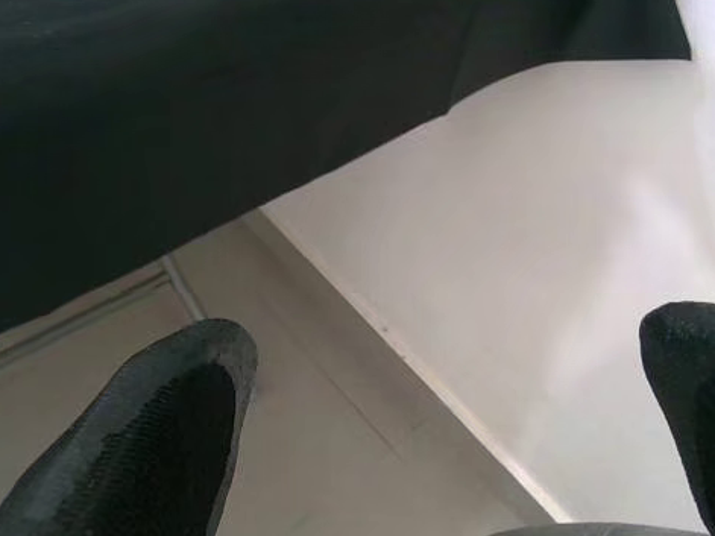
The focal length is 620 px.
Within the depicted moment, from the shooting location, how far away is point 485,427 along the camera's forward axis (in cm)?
89.3

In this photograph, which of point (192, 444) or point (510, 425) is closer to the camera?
point (192, 444)

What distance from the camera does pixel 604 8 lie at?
0.45m

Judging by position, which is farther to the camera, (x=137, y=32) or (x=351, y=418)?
(x=351, y=418)

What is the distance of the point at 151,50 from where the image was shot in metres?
0.25

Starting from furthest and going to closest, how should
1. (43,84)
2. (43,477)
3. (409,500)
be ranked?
(409,500)
(43,84)
(43,477)

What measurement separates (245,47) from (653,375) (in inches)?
9.28

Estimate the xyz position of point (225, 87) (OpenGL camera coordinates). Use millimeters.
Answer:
(-59, 81, -283)

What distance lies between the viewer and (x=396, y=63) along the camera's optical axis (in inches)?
13.74

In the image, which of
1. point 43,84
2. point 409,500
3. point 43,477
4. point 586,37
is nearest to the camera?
point 43,477

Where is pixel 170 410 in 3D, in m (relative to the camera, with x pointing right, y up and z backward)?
(-0.022, -0.017, -0.074)

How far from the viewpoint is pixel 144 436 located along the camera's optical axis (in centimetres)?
7.0

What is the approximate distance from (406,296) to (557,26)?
0.53 metres

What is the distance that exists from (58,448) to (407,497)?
0.83 metres

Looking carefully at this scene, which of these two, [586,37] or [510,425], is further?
[510,425]

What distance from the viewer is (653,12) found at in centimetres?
44.6

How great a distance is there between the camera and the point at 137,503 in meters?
0.07

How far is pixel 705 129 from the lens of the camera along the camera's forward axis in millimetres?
472

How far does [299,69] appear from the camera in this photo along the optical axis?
30.5 centimetres

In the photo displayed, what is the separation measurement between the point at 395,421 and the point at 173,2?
0.73 meters

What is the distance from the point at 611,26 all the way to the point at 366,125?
23.0 centimetres

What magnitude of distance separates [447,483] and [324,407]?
8.09 inches

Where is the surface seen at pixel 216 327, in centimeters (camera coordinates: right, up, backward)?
(-2.1, -0.9, -9.3)
